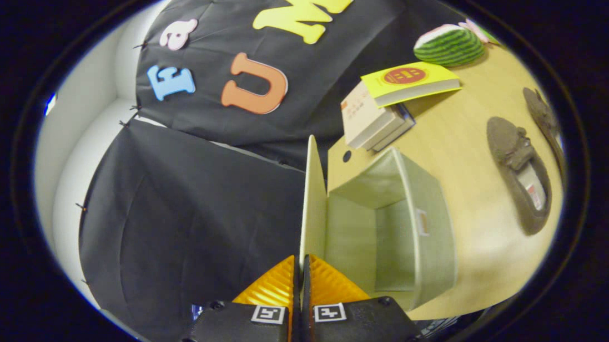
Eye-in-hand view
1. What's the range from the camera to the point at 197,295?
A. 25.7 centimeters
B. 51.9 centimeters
B
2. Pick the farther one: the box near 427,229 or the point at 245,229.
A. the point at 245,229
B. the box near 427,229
A
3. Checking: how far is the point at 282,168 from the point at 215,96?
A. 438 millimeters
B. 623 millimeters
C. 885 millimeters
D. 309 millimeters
B
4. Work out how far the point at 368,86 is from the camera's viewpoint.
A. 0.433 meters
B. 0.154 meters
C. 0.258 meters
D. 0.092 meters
A
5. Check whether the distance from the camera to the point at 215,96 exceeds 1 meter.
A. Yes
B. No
B
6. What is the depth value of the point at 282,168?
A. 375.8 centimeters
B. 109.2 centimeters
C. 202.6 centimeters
B
